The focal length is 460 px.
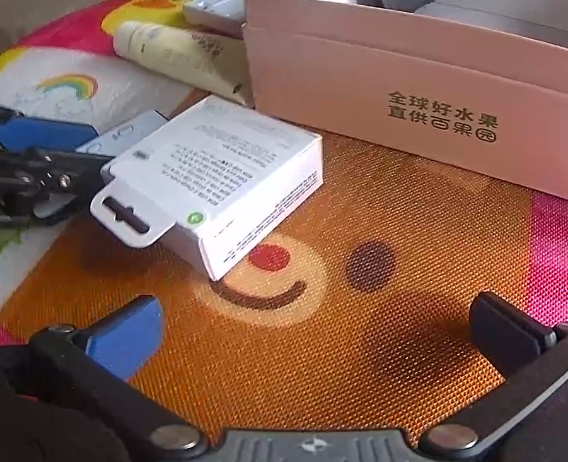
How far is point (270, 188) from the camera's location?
17.6 cm

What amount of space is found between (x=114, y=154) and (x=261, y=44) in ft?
0.285

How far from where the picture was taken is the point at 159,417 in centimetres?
6.6

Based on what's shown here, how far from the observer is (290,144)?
0.186 metres

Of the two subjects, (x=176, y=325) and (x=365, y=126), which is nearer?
(x=176, y=325)

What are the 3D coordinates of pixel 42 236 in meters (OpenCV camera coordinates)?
(-0.113, 0.005, 0.201)

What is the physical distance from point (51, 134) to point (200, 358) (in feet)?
0.468

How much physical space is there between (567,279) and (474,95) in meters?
0.082

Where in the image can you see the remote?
(125, 134)

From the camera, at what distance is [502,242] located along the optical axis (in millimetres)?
172

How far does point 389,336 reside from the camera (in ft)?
0.500

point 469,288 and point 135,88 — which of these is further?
point 135,88

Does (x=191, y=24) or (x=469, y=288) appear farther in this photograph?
(x=191, y=24)

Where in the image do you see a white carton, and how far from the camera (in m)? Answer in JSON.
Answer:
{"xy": [220, 178], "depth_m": 0.175}

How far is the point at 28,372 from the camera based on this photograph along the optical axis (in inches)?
3.26

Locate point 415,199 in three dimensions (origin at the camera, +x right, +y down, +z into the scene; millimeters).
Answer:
(56, -13, 193)

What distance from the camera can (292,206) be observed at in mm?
191

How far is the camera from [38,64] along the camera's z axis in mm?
326

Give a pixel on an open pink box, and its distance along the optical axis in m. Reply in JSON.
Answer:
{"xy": [466, 103], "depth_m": 0.176}

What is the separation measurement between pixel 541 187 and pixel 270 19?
14.4cm
